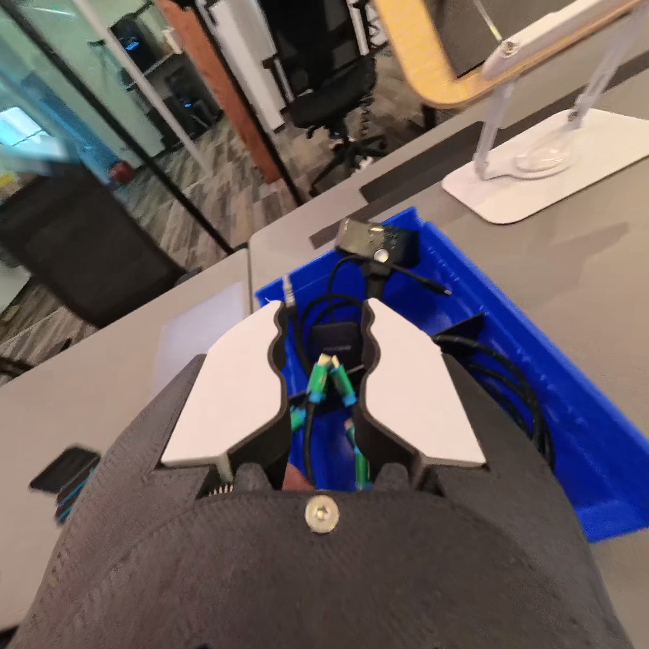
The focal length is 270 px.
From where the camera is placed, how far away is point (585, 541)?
0.049 metres

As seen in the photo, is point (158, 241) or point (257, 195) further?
point (158, 241)

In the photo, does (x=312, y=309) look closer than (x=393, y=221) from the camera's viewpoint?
No

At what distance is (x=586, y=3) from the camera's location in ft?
0.764

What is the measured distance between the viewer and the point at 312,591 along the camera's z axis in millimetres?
41

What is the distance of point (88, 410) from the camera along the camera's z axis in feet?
1.839

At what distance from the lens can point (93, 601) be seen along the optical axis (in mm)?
40

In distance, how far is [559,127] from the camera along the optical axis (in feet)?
1.330

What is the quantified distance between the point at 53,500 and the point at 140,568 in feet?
2.115

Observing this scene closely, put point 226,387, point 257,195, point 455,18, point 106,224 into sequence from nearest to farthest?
point 226,387
point 455,18
point 106,224
point 257,195

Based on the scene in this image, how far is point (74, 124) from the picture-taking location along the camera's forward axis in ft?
14.831

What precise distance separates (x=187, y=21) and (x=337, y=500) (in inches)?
110.00

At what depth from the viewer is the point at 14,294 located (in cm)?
406.7

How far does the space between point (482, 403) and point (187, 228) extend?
338.1 centimetres

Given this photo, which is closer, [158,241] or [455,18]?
[455,18]

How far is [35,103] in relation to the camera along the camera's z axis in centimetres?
413.1

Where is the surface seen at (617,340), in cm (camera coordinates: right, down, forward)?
(26.1, 1.4, 24.3)

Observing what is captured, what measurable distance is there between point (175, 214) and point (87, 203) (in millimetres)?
2979

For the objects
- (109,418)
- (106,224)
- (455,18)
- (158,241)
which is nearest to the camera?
(455,18)

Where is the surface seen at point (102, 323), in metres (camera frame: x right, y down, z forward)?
(-0.838, -0.005, 1.029)

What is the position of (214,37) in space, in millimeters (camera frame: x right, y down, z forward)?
(-546, -1427, 1352)

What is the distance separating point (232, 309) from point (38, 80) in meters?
6.471

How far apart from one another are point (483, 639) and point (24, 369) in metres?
1.663
